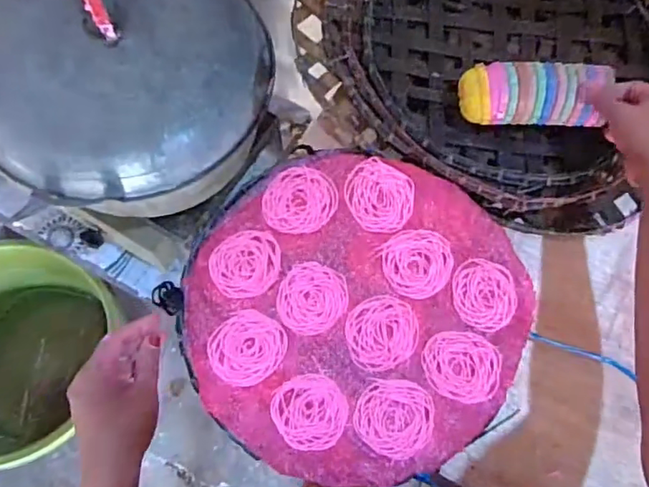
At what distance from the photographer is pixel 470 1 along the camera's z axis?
69.3 centimetres

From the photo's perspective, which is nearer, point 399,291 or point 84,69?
point 399,291

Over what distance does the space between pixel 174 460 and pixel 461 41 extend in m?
1.271

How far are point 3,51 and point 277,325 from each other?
62.6cm

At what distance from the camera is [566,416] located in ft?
1.823

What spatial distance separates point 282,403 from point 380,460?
11.3 centimetres

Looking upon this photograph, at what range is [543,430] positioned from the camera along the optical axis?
21.84 inches

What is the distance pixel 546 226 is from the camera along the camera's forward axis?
0.629m

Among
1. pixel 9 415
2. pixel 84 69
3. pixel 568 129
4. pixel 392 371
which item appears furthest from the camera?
pixel 9 415

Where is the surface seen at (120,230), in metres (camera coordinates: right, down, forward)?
(-0.400, -0.020, 1.111)

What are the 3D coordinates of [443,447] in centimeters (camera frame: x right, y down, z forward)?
(12.0, 20.6, 52.2)

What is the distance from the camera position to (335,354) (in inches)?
22.03

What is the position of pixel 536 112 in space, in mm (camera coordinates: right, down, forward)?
(227, -138, 577)

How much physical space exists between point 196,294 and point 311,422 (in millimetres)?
179

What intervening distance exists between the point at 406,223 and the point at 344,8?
281 mm

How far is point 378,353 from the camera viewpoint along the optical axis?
1.828ft

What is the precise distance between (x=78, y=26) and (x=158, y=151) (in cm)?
21.4

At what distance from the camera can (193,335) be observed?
56.1 centimetres

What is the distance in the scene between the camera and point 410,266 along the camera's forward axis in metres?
0.592

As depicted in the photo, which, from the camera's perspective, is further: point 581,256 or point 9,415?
point 9,415

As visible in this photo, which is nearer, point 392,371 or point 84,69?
point 392,371

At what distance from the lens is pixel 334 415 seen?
0.534 metres

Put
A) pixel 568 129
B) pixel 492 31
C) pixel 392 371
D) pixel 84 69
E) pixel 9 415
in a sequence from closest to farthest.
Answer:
pixel 392 371, pixel 568 129, pixel 492 31, pixel 84 69, pixel 9 415
